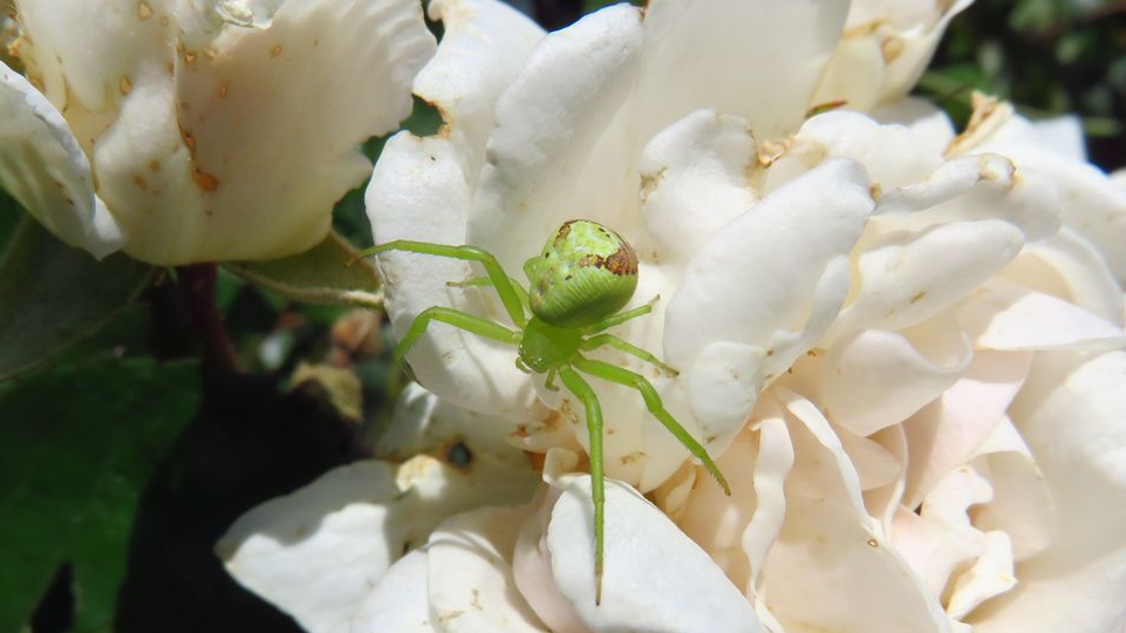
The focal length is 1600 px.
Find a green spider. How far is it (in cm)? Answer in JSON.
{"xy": [564, 329], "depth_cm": 8.2}
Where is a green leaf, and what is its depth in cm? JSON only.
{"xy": [18, 324], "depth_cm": 7.8}
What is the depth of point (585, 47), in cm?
7.1
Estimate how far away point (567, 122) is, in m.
0.071
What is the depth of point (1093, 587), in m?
0.078
